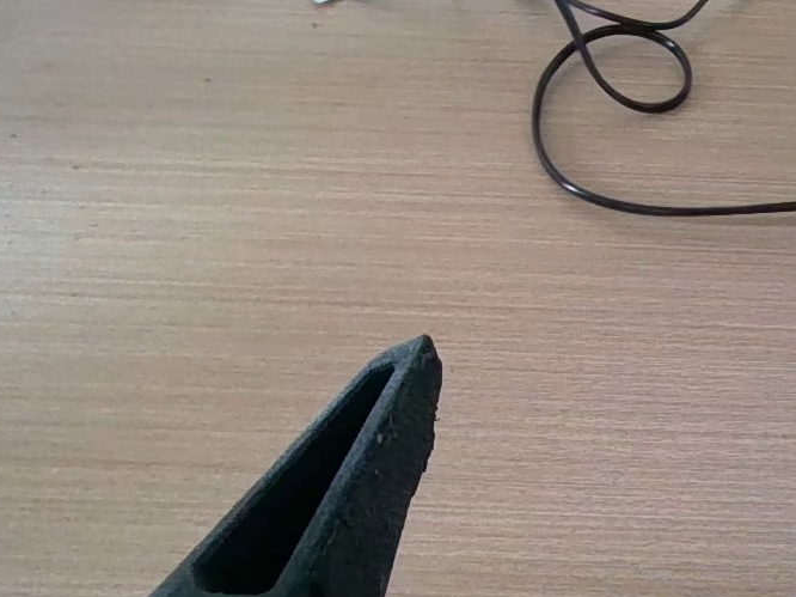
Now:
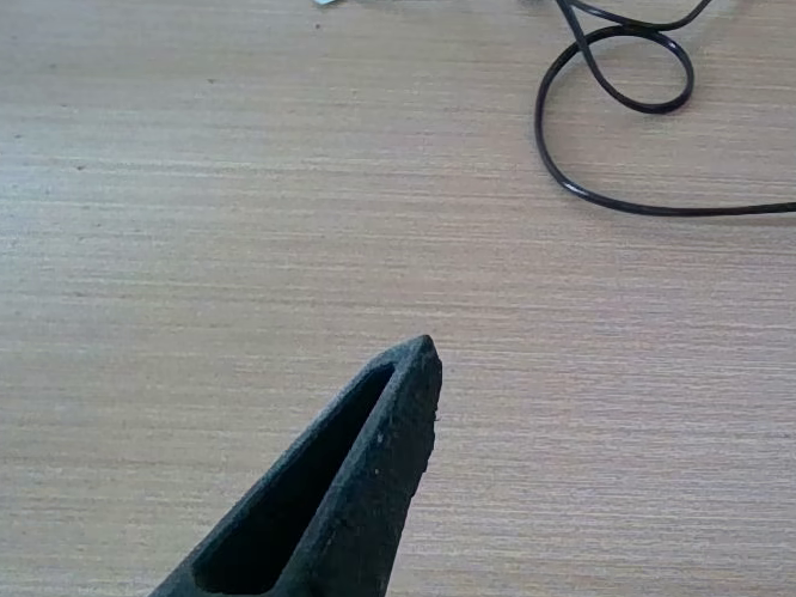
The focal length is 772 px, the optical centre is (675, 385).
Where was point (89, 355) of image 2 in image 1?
[85, 356]
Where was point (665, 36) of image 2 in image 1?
[663, 35]
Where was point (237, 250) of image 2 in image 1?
[233, 250]
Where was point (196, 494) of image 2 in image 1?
[192, 495]
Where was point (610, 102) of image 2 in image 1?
[607, 101]
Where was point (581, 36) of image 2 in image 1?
[578, 35]
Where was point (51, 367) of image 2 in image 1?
[47, 368]
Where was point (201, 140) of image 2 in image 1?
[197, 140]
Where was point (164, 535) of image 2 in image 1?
[160, 536]
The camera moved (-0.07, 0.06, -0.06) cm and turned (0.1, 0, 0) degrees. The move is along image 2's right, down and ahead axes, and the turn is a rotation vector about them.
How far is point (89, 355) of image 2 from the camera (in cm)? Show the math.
In image 1: (85, 356)
Lens distortion: too large to triangulate
Depth ~ 29.8 cm
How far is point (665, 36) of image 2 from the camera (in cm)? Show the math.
In image 1: (663, 35)
Lens distortion: small
Without the rotation = (663, 35) rotated by (-0.1, 0, 0) degrees = (663, 37)
Disparity in x = 663 - 665 = -2 px, too small to triangulate
Depth ~ 40.9 cm
